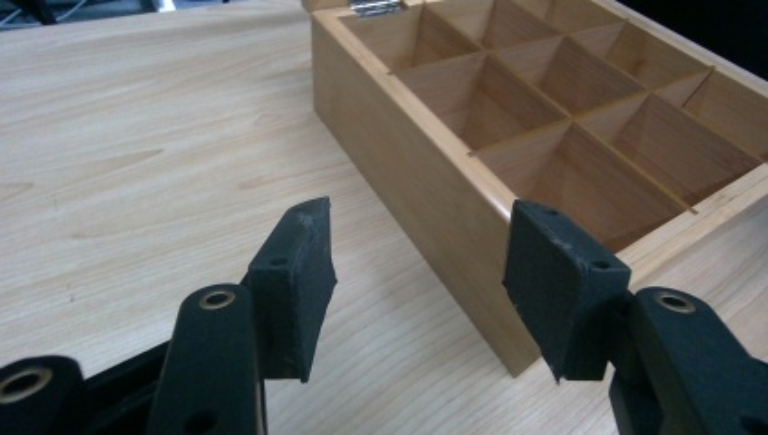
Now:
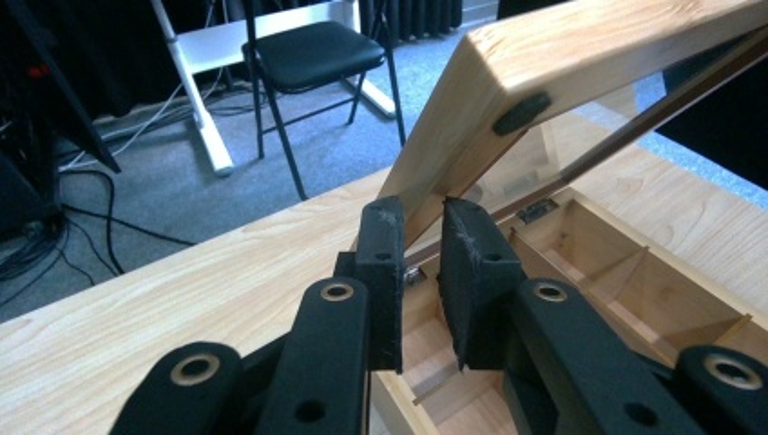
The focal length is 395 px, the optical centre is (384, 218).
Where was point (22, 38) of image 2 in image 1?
out of view
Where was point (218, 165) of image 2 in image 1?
hidden
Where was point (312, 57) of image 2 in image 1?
out of view
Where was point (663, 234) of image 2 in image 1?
hidden
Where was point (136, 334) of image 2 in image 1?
[78, 70]
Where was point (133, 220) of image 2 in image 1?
hidden
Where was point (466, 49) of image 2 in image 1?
out of view
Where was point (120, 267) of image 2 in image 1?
hidden
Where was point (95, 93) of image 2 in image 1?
out of view
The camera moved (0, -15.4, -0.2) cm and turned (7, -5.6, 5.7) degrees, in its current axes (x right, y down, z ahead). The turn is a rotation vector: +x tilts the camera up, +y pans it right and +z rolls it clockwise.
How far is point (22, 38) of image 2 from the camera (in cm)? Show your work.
In image 1: out of view, so can't triangulate
Estimated depth ≈ 102.8 cm
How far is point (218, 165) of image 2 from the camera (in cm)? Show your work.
In image 1: hidden, so can't triangulate
Estimated depth ≈ 147.0 cm
